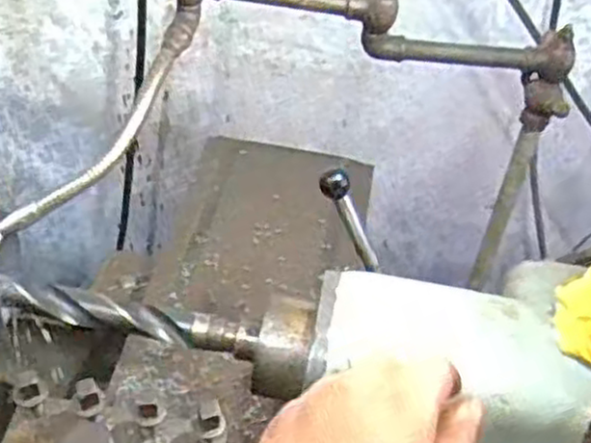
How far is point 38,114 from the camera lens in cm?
126.9

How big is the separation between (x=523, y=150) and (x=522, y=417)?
0.313 m

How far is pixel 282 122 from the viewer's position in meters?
1.212

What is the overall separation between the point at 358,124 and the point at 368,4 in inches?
22.04

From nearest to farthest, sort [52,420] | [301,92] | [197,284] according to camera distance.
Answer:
[52,420], [197,284], [301,92]

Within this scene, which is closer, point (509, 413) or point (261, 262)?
point (509, 413)

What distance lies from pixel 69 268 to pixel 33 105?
1.247 ft

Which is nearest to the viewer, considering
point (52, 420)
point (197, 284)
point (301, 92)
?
point (52, 420)

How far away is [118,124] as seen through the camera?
1.247 meters

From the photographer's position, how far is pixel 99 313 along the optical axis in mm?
580

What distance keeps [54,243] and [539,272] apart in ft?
3.576

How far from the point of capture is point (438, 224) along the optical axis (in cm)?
130.0

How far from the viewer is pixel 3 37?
118.2 cm

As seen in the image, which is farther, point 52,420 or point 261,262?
point 261,262

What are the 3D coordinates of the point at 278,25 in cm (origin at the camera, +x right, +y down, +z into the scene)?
(-2.7, -28.1, 111.9)

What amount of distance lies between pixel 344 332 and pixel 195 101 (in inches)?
30.12

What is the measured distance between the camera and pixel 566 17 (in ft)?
3.442

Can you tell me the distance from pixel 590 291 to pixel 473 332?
8.8 centimetres

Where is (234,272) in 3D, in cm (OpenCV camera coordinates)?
(-6.5, 5.4, 80.1)

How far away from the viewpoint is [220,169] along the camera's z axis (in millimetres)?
904

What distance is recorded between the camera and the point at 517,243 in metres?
1.284

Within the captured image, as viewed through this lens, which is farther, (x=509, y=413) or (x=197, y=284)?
(x=197, y=284)

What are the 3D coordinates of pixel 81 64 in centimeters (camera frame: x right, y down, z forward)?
(-33.6, -24.6, 119.1)
